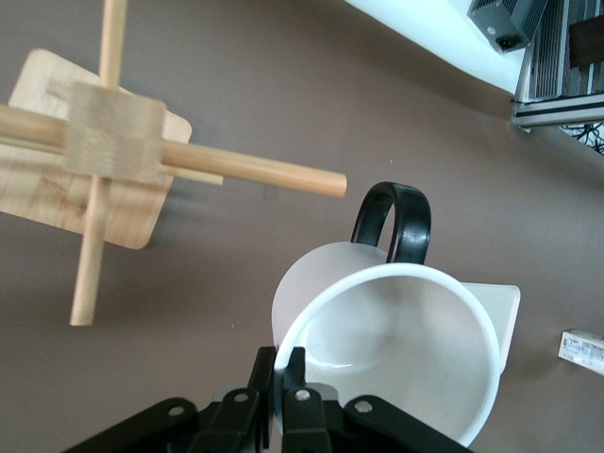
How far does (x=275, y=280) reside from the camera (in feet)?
1.715

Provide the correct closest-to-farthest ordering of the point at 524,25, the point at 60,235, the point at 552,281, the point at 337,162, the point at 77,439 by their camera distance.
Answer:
the point at 60,235 → the point at 77,439 → the point at 337,162 → the point at 524,25 → the point at 552,281

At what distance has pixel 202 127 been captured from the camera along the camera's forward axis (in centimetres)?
44.3

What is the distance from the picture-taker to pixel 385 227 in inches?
13.55

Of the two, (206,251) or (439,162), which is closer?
(206,251)

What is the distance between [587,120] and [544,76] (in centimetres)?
14.6

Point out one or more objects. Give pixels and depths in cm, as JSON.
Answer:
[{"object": "wooden rack", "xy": [114, 137], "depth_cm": 10.4}]

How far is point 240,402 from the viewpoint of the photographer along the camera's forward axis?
115mm

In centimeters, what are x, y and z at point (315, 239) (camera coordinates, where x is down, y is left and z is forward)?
(1.3, -1.6, 54.7)

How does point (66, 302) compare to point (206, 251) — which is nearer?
point (66, 302)

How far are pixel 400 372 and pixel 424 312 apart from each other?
0.038 m

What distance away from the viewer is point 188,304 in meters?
0.465

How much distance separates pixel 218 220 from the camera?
18.47 inches

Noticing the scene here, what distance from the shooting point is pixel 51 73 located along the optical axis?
1.161ft

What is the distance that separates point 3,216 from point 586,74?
3.377 ft

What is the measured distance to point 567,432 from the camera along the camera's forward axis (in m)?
1.105

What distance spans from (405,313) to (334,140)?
0.358 metres

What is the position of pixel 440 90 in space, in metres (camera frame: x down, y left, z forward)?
(-0.244, -0.235, 0.631)
